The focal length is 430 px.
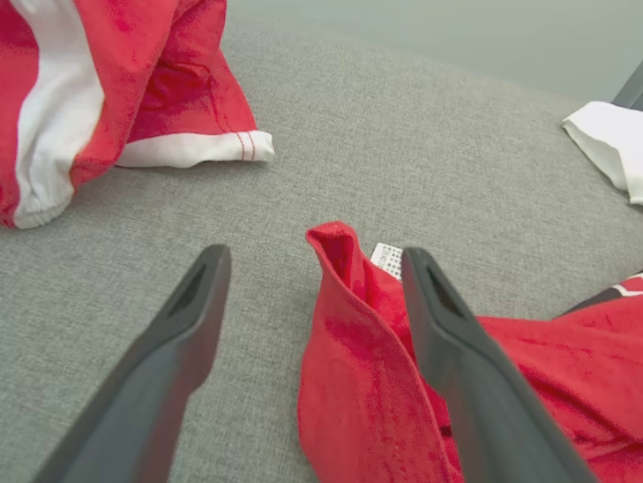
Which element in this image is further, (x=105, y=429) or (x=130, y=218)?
(x=130, y=218)

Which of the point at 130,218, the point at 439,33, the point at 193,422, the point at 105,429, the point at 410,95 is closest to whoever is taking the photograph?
the point at 105,429

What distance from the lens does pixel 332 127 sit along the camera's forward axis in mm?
261

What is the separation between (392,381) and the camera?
0.441ft

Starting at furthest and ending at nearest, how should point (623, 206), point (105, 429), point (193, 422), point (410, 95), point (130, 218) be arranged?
point (410, 95) > point (623, 206) > point (130, 218) > point (193, 422) > point (105, 429)

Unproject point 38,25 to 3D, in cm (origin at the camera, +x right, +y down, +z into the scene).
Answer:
(-10.8, -8.3, 15.5)

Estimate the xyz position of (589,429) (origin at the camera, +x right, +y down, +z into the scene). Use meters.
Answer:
(0.088, 0.062, 0.144)

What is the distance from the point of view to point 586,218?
0.247 m

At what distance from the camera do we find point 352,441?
0.135 m

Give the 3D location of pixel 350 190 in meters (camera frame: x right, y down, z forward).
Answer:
(0.015, -0.027, 0.227)

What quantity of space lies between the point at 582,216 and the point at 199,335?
239 millimetres

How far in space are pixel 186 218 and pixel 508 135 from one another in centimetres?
21.9

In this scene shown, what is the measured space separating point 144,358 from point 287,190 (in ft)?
0.503

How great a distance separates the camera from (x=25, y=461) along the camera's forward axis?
0.130 metres

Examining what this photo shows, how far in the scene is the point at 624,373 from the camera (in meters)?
0.146

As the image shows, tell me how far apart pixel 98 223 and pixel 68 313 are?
0.045m

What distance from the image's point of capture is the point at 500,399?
0.069 metres

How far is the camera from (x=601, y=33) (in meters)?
0.588

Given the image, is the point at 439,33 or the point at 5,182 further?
the point at 439,33

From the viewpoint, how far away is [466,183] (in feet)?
0.813

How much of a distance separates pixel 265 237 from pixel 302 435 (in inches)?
3.46

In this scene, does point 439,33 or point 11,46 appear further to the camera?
point 439,33

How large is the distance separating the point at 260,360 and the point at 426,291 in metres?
0.092
